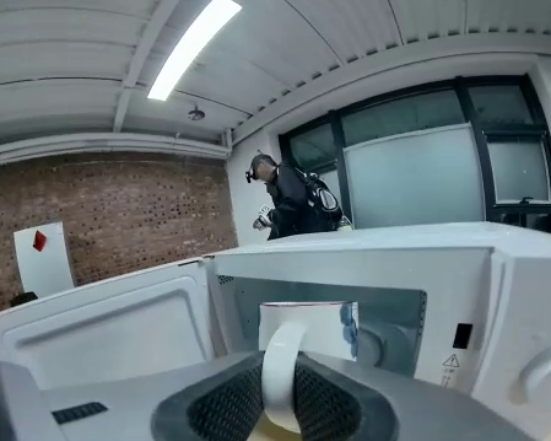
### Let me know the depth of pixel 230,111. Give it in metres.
Its depth is about 2.69 m.

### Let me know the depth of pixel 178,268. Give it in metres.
Its depth is about 0.26 m.

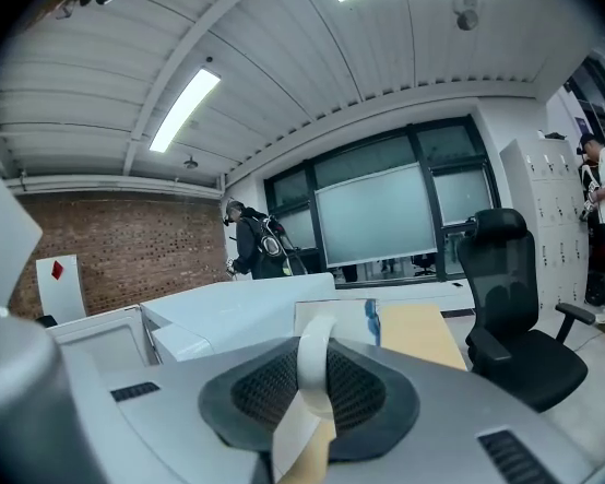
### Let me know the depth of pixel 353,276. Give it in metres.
Its depth is about 2.59 m.

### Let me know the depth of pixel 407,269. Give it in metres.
Its depth is about 2.14 m.

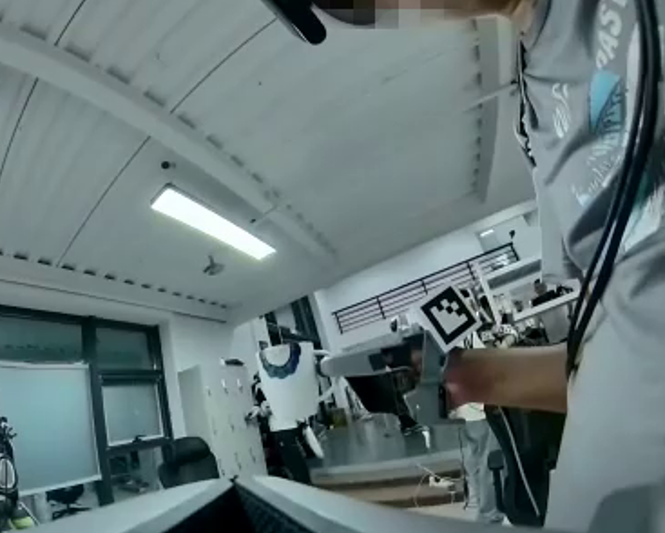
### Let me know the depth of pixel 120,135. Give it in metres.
Its depth is about 1.31 m.

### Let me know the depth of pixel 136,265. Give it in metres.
Its depth is about 2.20 m.

